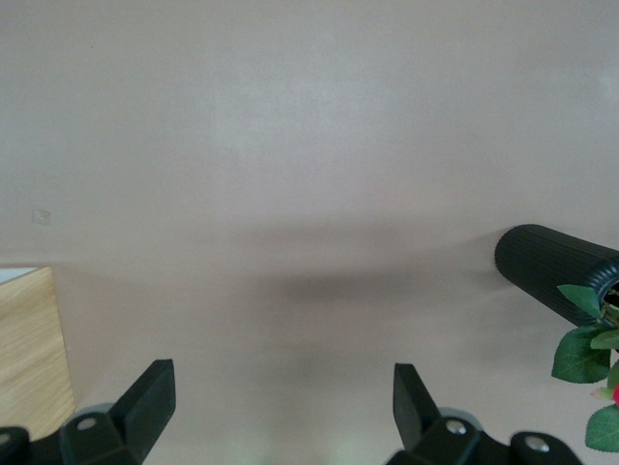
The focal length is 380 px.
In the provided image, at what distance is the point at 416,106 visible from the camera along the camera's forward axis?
523 millimetres

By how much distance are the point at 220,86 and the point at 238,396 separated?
1.596 ft

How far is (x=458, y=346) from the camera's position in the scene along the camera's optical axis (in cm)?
59.3

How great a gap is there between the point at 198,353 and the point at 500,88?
1.977 ft

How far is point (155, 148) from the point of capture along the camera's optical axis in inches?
21.35

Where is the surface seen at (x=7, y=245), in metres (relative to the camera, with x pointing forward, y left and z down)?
(0.577, 0.474, 0.018)

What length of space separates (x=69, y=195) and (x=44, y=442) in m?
0.553

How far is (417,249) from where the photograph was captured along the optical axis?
56.3 cm

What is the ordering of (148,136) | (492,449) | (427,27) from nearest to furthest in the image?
(492,449) < (427,27) < (148,136)

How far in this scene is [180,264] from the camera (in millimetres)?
576

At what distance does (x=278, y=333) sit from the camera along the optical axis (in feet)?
1.952

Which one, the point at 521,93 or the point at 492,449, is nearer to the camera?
the point at 492,449

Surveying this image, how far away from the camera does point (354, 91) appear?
521 millimetres

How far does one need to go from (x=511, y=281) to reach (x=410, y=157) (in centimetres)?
23.1

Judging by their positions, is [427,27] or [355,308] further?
[355,308]

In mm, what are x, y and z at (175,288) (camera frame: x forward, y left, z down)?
(584, 213, 85)

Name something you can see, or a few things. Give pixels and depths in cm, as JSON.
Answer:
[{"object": "black ribbed cylinder", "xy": [551, 266], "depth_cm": 43.8}]

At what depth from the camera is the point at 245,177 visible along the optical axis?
0.548m
